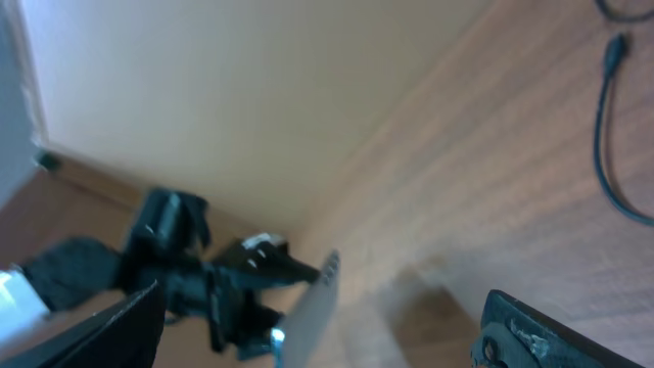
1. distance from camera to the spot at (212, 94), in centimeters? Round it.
around 74 cm
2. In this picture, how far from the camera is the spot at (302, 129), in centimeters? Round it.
around 76 cm
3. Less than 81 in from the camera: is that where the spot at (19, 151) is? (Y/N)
Y
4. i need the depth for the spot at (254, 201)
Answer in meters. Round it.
around 1.02 m
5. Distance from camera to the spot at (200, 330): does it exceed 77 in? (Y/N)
N
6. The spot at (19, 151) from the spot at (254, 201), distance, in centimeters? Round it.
around 81 cm
